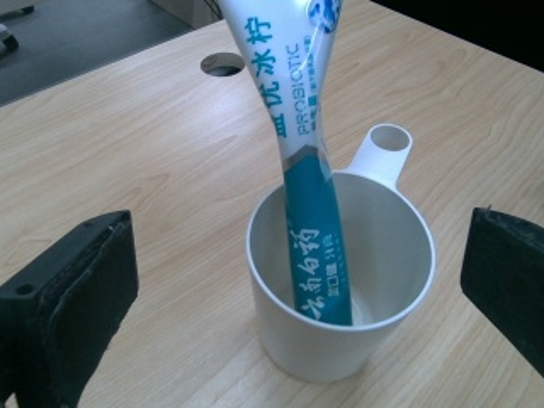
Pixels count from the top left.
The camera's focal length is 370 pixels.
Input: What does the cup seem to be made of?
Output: The cup seems to be made of plastic.
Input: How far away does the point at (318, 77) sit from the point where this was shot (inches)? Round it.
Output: About 5 inches.
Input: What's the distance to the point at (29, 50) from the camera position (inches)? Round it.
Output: About 61 inches.
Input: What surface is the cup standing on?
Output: A light wood-grain table
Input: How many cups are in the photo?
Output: One cup
